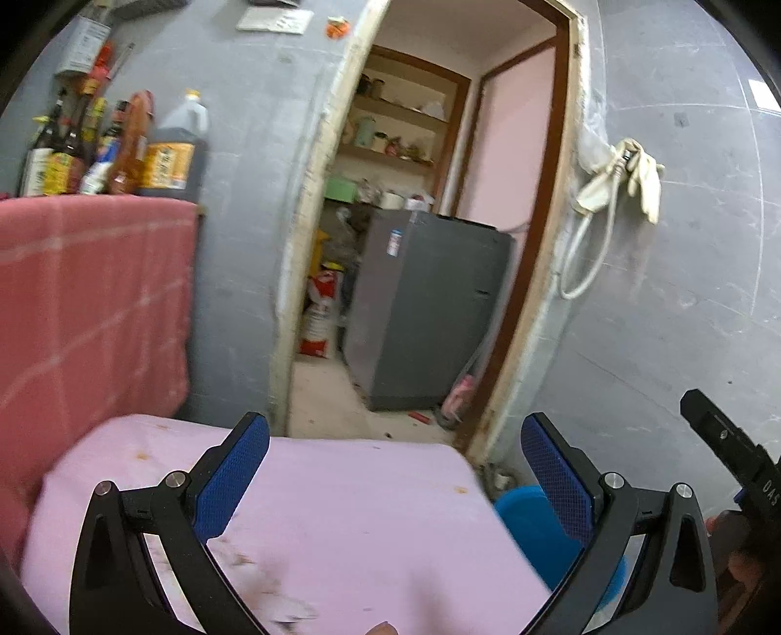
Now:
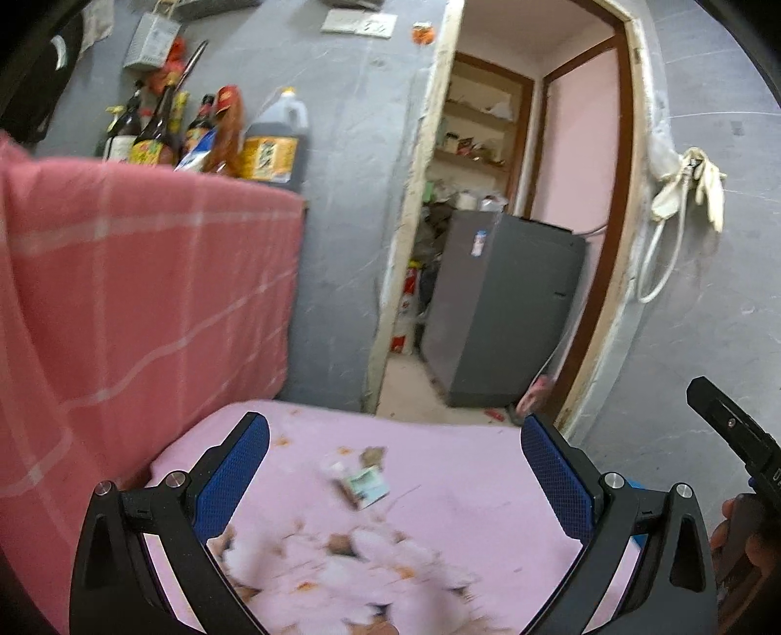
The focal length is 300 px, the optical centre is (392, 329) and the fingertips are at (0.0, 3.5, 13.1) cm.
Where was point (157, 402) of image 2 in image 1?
[39, 419]
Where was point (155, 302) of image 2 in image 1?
[23, 325]
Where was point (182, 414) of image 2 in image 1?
[67, 431]
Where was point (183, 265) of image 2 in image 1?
[46, 287]
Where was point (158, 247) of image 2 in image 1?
[19, 272]
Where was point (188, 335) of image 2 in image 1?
[61, 353]
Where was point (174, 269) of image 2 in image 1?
[37, 291]
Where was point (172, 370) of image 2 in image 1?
[48, 388]
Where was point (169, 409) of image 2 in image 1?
[52, 426]
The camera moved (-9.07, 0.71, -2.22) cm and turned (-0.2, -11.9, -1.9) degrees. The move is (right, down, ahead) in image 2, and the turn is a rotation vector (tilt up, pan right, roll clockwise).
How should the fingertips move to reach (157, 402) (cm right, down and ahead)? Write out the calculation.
In image 1: (39, 419)
Lens distortion: too large to triangulate
Depth ≈ 19.5 cm
Right of the camera ≈ -20.3 cm
Down from the camera ≈ 6.3 cm
From the fingertips = (right, down, depth) - fingertips = (-20.3, 6.3, 19.5) - (0.0, 3.5, 13.1) = (-20.3, 2.8, 6.4) cm
Would closing now pinch that exact spot? no
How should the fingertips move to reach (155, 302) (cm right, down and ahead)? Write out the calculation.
In image 1: (23, 325)
Lens distortion: too large to triangulate
Depth ≈ 16.7 cm
Right of the camera ≈ -17.1 cm
Down from the camera ≈ -1.9 cm
From the fingertips = (right, down, depth) - fingertips = (-17.1, -1.9, 16.7) - (0.0, 3.5, 13.1) = (-17.1, -5.4, 3.6) cm
Would closing now pinch that exact spot? no
